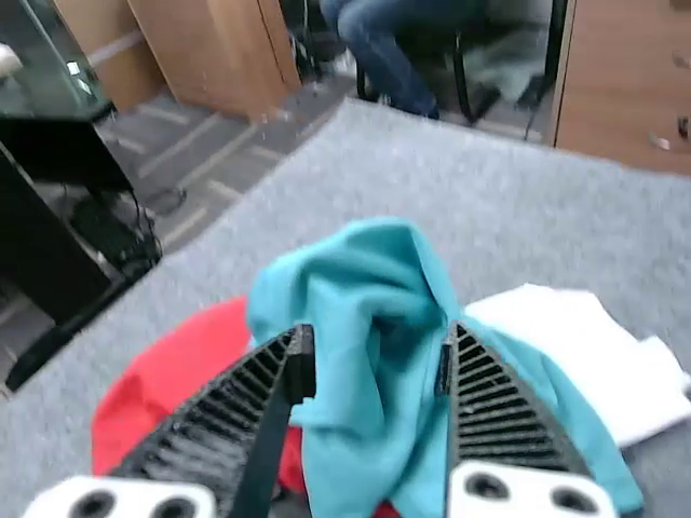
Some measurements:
Compute the norm of the vector from the white shirt @ x=582, y=345 to the spot at x=212, y=411.
(A) 3.0 inches (B) 11.7 inches (C) 6.0 inches
Answer:
B
Report the depth value at the white shirt @ x=582, y=345.
(A) 6.9 inches (B) 12.8 inches (C) 3.7 inches
Answer:
B
Verify: the spot at x=127, y=110 has smaller depth from the camera than the spot at x=212, y=411.
(A) Yes (B) No
Answer:
B
Range to the spot at x=56, y=348?
(A) 112.0 inches (B) 79.9 inches (C) 57.0 inches
Answer:
C
how far between the spot at x=476, y=389 and the spot at x=56, y=348
(A) 104.6 inches (B) 173.3 inches (C) 63.2 inches (D) 286.9 inches
Answer:
C
Let me know how far beyond the spot at x=476, y=389 the spot at x=687, y=215 sits along the viewing direction.
(A) 7.3 inches (B) 11.0 inches
Answer:
B
Guess how far the spot at x=39, y=18 is from the lens.
(A) 19.3 inches (B) 83.7 inches (C) 9.3 inches (D) 40.2 inches
Answer:
B
